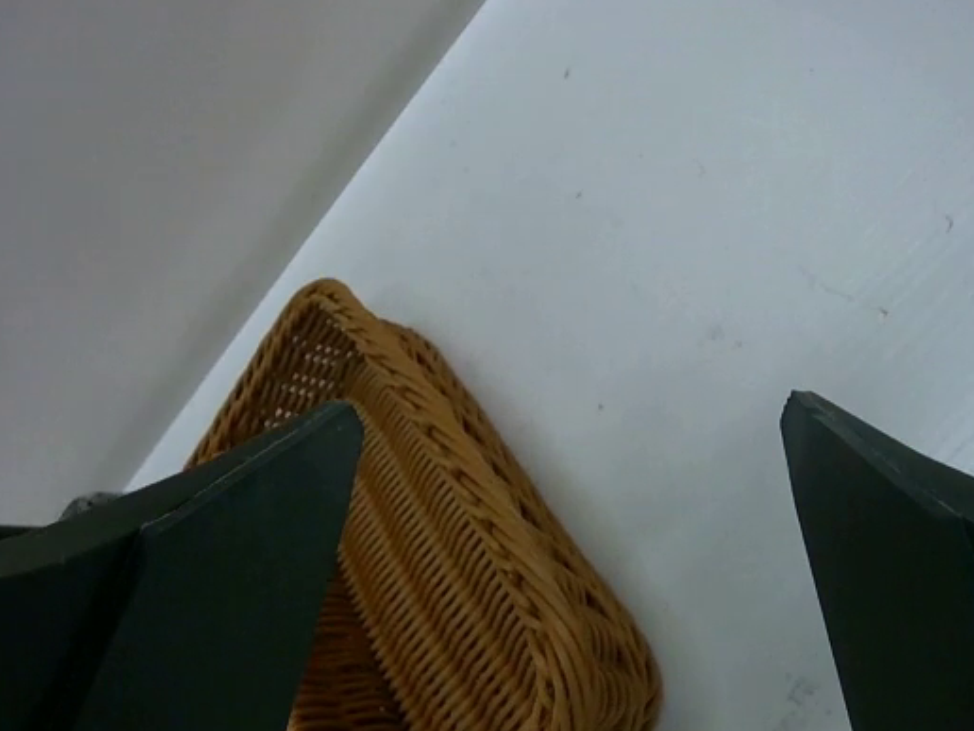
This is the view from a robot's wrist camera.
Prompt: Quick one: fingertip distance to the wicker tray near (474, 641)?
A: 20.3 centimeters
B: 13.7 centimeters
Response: A

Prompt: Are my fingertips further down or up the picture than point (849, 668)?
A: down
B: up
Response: B

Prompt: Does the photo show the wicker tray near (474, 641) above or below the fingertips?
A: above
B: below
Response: B

